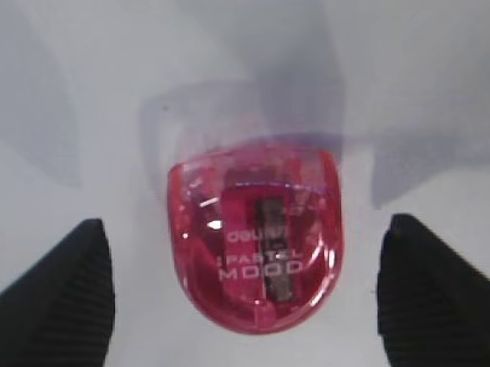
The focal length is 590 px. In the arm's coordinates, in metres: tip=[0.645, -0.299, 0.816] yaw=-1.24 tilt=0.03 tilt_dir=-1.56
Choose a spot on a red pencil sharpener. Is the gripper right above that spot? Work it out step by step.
Red pencil sharpener: at (255, 228)
Going straight down, the gripper lands at: (243, 233)
Error right in the image ≈ 0.003 m
Error up in the image ≈ 0.001 m
Image right, in the arm's axes = (cos(yaw), sin(yaw)) = (cos(-1.24), sin(-1.24)) = (0.325, -0.946)
Image up, in the arm's axes = (-sin(yaw), cos(yaw)) = (0.946, 0.325)
Move = error right × image right + error up × image up = 0.003 × (0.325, -0.946) + 0.001 × (0.946, 0.325) = (0.002, -0.003) m
Target = tip + move = (0.645, -0.299) + (0.002, -0.003) = (0.647, -0.302) m
Distance to move = √(0.002² + (-0.003)²) = 0.004 m
Lined up (within 0.02 m)? 0.004 < 0.02, so yes
